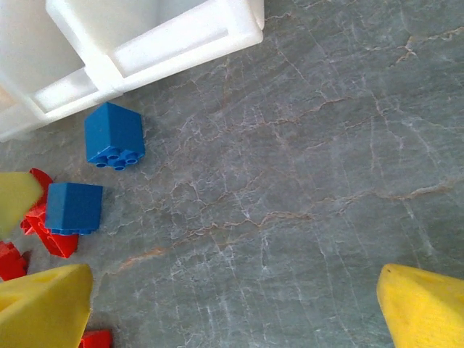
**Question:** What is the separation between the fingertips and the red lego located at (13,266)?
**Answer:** About 12.8 in.

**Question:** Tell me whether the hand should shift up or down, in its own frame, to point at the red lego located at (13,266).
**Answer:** Down.

